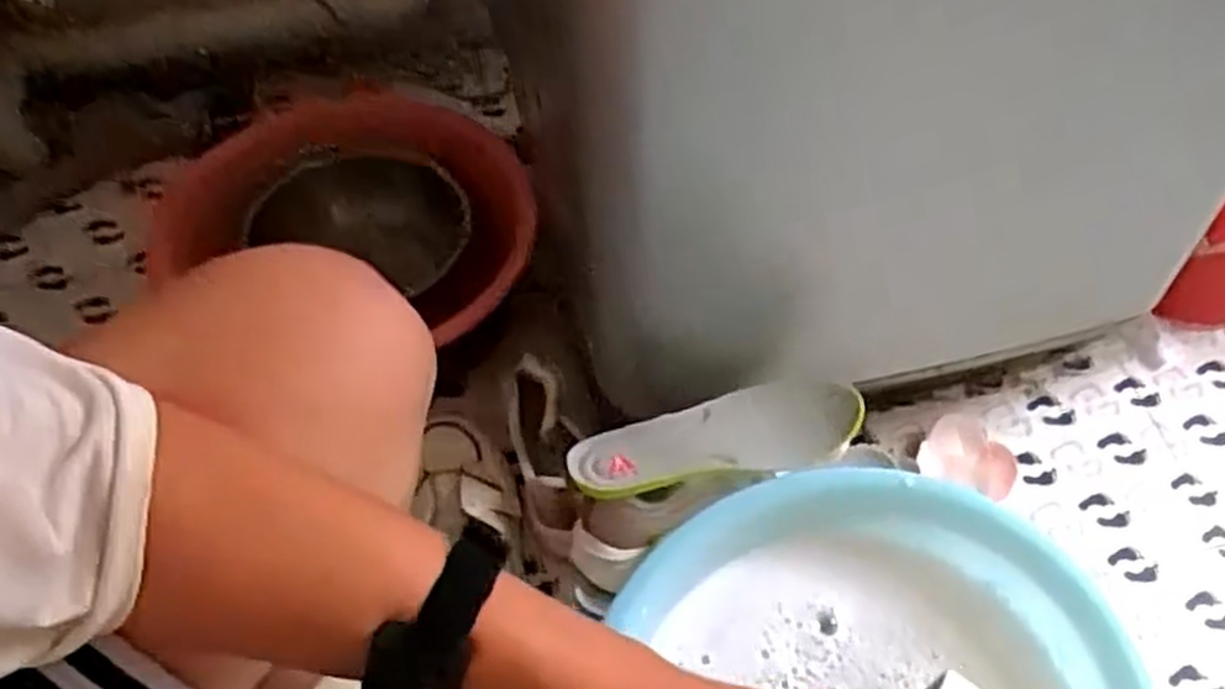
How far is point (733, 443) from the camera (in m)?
0.718
